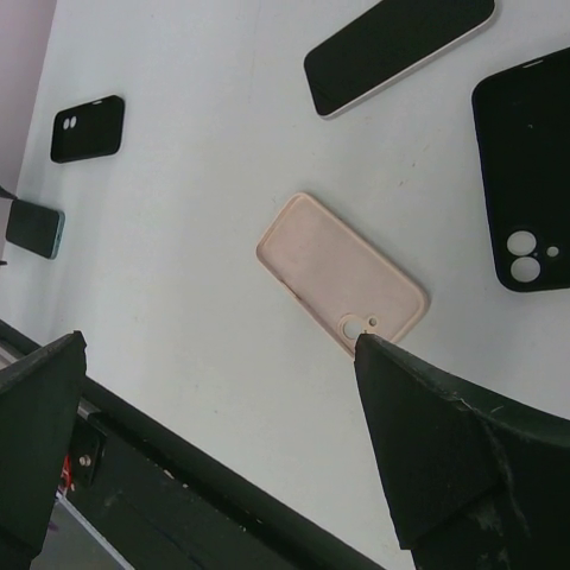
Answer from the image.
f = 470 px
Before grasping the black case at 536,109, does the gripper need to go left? no
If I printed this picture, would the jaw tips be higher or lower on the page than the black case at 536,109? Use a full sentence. In the picture, the jaw tips appear lower than the black case at 536,109.
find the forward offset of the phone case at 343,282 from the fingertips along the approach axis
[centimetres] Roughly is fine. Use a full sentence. The forward distance from the fingertips along the tool axis to the phone case at 343,282 is 16 cm.
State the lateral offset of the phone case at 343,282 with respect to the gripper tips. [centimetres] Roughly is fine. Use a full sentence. The lateral move that lines the hand up with the phone case at 343,282 is 10 cm right.
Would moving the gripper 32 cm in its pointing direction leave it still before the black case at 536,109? no
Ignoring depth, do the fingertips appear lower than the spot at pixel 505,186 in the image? Yes.
